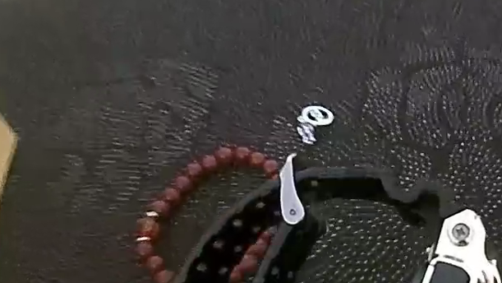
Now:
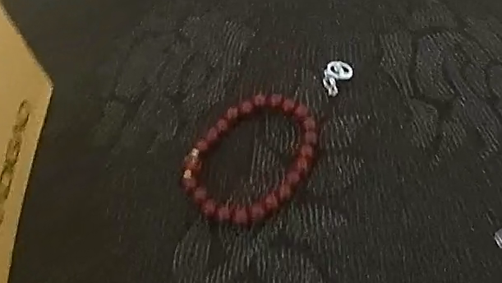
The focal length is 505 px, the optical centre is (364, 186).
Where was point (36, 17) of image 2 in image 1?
[8, 62]
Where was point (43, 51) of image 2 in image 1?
[11, 99]
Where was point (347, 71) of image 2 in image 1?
[326, 116]
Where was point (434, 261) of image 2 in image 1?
out of view
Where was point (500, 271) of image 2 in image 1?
out of view
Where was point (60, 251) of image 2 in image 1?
out of view
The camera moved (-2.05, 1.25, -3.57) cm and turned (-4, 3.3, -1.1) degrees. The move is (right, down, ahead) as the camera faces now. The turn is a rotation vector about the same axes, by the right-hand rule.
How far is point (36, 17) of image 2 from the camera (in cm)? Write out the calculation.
Same point in image 1: (8, 62)
Lens distortion: too large to triangulate
Depth ≈ 27.6 cm
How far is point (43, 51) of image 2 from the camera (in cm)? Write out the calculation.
Same point in image 1: (11, 99)
Lens distortion: too large to triangulate
Depth ≈ 26.3 cm
